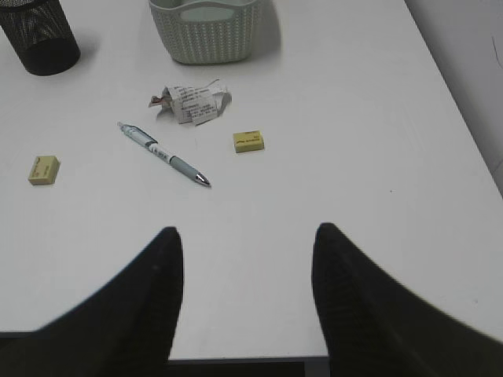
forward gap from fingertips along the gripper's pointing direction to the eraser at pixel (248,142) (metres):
0.31
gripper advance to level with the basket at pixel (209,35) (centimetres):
42
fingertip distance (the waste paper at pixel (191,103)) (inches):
14
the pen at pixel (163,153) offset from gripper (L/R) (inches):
4 to the left
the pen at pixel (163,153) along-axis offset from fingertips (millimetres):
307
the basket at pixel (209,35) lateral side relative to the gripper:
left
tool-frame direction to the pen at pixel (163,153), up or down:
down
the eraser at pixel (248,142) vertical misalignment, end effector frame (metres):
0.08 down
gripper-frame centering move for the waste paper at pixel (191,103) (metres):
0.06 to the left, then 0.04 down
